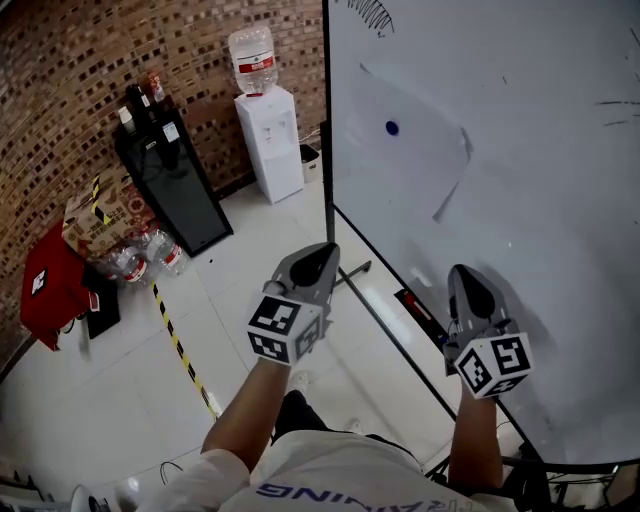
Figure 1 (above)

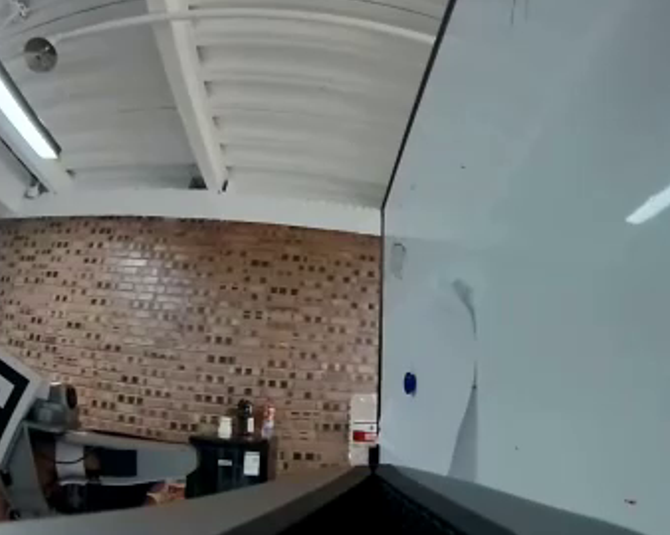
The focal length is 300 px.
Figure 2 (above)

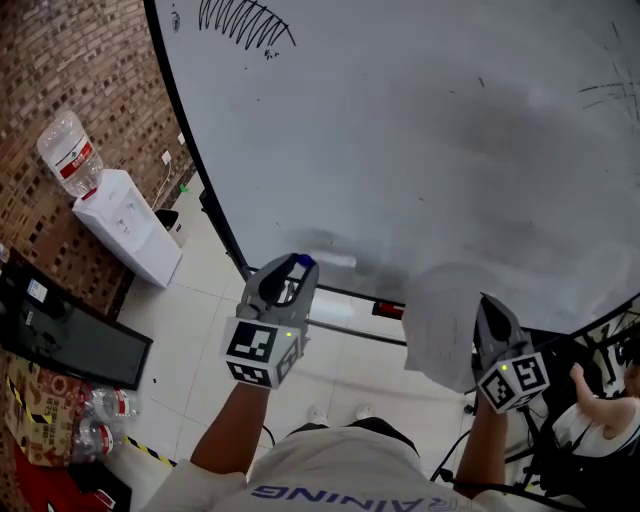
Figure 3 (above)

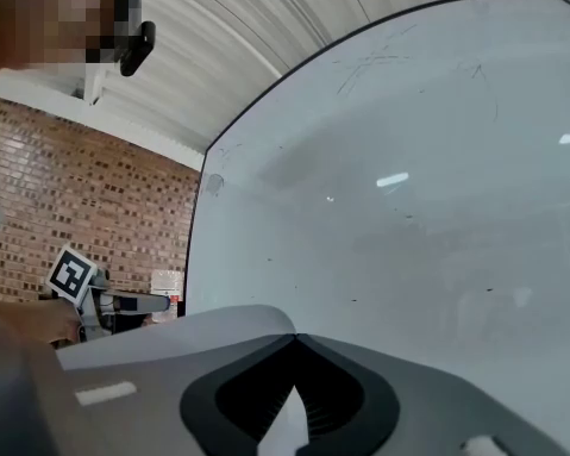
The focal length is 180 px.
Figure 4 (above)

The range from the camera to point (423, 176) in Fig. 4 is 5.8 inches.
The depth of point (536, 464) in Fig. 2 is 4.3 inches.
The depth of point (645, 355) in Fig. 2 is 2.6 inches.
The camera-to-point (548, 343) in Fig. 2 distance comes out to 4.8 inches.
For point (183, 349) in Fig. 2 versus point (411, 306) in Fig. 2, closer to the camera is point (411, 306) in Fig. 2.
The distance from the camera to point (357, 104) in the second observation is 62.2 inches.
